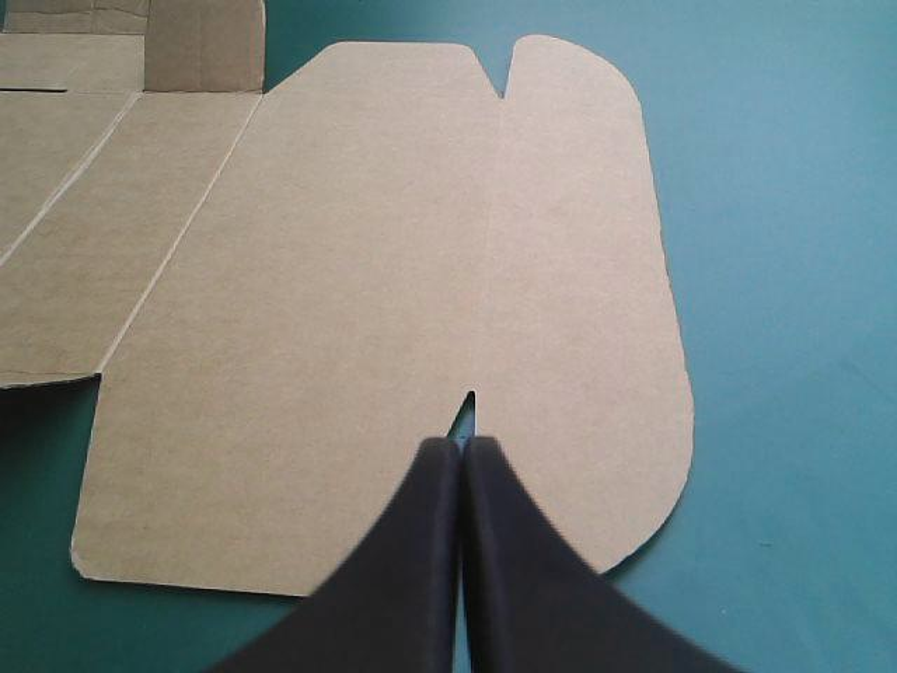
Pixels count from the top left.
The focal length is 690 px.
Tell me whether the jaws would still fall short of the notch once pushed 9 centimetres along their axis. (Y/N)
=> Y
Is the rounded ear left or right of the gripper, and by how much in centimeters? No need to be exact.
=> right: 7 centimetres
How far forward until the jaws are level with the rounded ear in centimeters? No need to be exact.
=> approx. 23 centimetres
